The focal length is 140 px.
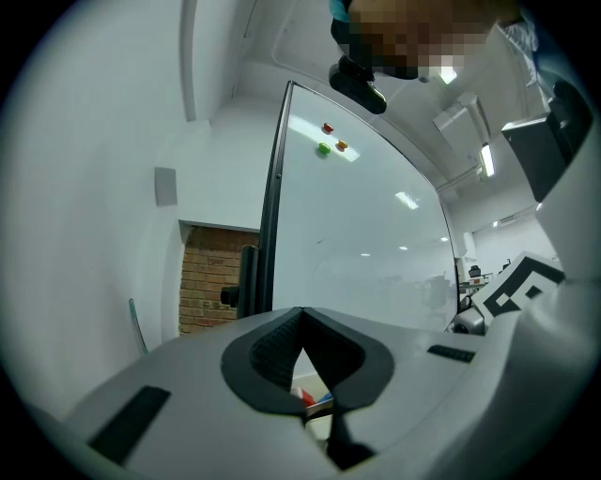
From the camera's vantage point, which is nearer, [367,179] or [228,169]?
[367,179]

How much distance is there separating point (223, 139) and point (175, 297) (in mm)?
1226

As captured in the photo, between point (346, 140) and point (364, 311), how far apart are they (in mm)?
406

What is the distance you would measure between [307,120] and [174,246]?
93.1 cm

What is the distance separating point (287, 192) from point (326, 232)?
0.08 m

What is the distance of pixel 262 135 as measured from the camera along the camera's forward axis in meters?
1.10

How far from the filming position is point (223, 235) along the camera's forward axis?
0.93m

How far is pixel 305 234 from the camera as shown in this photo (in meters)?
0.20

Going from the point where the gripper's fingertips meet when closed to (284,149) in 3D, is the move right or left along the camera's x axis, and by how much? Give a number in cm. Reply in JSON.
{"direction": "left", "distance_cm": 3.7}

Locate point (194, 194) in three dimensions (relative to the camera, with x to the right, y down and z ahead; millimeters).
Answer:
(-691, -295, 778)

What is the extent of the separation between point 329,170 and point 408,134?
257.0 cm

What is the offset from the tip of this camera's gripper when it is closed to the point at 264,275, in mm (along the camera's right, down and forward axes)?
(-49, -13, 45)

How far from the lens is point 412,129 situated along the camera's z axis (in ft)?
4.91

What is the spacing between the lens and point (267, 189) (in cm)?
18.9

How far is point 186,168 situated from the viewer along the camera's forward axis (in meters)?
0.68

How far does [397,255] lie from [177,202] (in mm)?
1075

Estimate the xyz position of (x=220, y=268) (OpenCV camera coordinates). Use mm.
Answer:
(-537, 195, 863)

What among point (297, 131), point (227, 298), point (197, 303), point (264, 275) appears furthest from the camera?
point (197, 303)

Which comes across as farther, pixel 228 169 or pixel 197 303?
pixel 228 169

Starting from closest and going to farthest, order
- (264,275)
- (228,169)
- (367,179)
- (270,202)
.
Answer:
(264,275), (270,202), (367,179), (228,169)

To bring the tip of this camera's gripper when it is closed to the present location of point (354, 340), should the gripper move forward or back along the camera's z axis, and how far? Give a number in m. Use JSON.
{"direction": "back", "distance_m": 0.055}

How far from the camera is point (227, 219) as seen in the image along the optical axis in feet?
2.79

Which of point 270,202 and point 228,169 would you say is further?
point 228,169

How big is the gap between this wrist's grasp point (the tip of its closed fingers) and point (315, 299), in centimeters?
7.5

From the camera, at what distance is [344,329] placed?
0.07 metres

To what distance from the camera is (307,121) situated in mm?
276

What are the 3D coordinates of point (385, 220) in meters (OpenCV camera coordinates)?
(0.199, -0.044, 0.302)
